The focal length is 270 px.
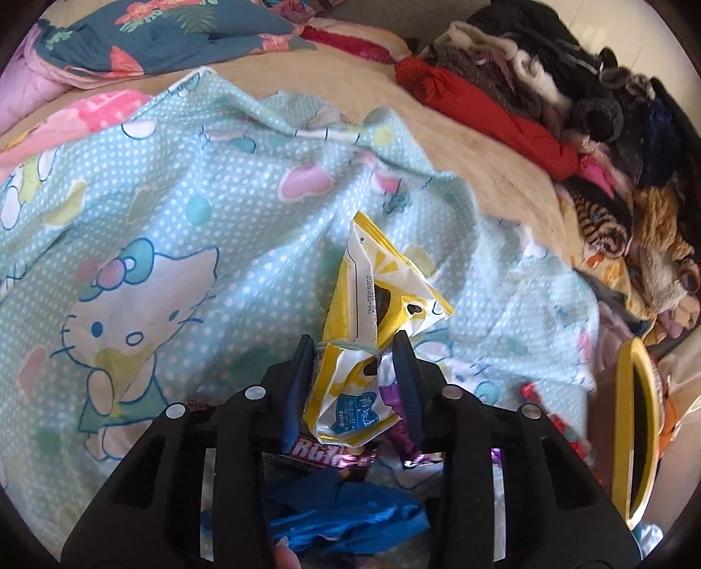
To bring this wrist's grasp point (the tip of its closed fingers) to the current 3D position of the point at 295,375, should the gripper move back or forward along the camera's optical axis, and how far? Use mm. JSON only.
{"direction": "back", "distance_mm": 46}

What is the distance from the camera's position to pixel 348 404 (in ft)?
0.315

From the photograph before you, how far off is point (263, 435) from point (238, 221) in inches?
4.84

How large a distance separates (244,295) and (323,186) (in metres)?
0.092

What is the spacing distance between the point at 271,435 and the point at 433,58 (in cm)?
75.7

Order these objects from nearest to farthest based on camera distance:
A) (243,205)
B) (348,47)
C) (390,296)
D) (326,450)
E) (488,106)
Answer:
(326,450), (390,296), (243,205), (488,106), (348,47)

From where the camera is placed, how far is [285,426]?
2.56 inches

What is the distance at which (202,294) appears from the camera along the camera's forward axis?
11.8 cm

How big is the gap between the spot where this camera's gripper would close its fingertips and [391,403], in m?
0.040

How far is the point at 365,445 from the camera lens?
3.89 inches

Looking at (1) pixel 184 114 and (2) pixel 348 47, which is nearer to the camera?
(1) pixel 184 114

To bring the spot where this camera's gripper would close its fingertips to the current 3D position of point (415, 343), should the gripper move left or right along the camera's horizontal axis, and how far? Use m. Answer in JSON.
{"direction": "right", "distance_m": 0.037}

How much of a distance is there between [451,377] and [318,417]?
89mm

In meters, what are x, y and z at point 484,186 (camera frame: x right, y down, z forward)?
(0.182, -0.124, 0.317)

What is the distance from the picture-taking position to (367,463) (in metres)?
0.095

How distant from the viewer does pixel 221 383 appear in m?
0.104

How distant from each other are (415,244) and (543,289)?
135mm

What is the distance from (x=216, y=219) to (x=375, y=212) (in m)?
0.105

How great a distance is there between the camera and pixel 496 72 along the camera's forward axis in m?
0.467

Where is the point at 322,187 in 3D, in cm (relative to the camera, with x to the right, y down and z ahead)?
(-1.8, -5.9, 16.7)

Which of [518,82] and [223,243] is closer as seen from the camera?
[223,243]

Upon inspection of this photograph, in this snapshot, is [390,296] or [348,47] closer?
[390,296]

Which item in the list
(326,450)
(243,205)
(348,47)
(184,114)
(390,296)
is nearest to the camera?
(326,450)

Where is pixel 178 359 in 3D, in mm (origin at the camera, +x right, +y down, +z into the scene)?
(-68, 32, 88)

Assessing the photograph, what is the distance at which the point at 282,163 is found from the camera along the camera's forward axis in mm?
167

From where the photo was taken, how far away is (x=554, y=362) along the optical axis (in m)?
0.161

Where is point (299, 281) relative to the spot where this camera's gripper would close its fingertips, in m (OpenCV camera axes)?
(-0.027, -0.033, 0.012)
